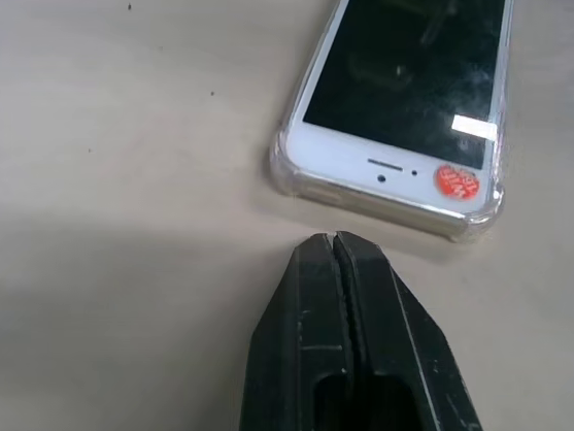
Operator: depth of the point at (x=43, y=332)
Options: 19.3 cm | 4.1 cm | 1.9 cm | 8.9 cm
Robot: 8.9 cm
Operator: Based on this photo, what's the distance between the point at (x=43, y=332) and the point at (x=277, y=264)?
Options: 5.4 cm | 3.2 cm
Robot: 5.4 cm
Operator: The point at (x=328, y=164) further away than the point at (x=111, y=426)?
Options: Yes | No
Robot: Yes
